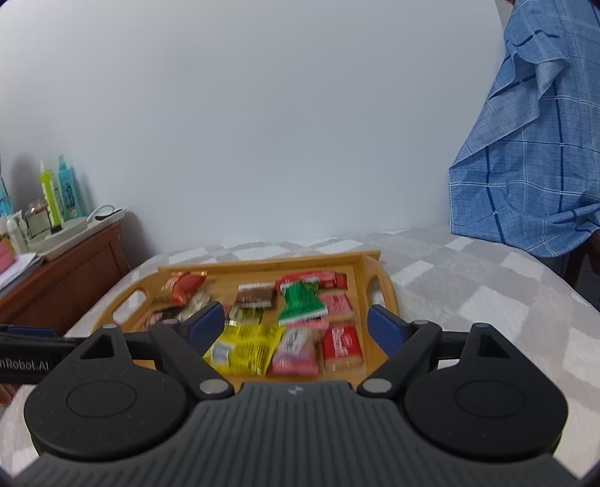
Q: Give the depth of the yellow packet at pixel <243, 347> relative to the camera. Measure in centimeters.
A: Approx. 25.5 cm
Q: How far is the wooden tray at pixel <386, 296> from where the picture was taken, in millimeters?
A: Approx. 277 mm
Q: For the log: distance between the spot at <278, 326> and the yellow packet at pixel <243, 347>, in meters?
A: Approx. 0.049 m
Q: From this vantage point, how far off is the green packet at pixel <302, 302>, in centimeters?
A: Approx. 30.3 cm
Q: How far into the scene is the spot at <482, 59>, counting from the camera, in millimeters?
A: Approx. 450 mm
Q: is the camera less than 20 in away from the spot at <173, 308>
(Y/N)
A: Y
